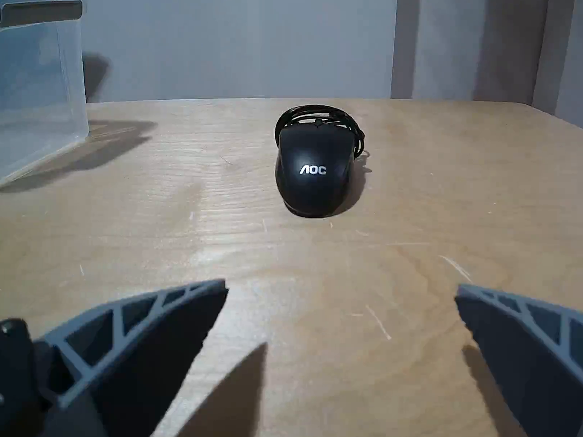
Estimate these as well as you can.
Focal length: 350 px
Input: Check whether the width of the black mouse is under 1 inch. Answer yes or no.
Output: no
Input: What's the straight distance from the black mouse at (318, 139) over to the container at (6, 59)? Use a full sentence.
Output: Taking depth into account, the black mouse at (318, 139) and the container at (6, 59) are 10.8 inches apart.
